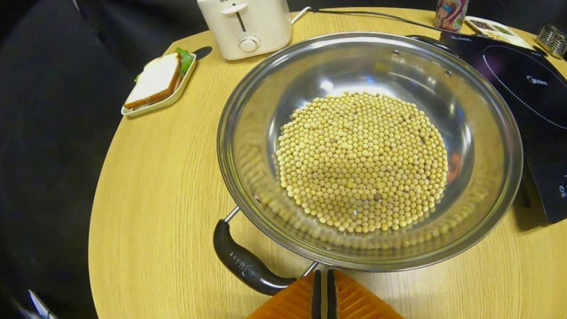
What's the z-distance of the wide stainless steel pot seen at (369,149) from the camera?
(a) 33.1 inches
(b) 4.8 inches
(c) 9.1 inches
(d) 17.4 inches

(c) 9.1 inches

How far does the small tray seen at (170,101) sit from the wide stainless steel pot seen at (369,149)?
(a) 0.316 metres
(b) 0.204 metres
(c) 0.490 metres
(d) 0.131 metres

(a) 0.316 metres

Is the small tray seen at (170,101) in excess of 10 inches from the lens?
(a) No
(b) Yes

(b) Yes

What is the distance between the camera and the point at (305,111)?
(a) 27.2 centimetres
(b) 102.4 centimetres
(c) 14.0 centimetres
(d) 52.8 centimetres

(a) 27.2 centimetres

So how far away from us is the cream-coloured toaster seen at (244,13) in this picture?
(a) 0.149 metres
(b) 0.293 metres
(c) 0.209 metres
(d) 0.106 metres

(b) 0.293 metres

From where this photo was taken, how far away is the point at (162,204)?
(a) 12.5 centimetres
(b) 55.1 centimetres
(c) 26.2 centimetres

(c) 26.2 centimetres

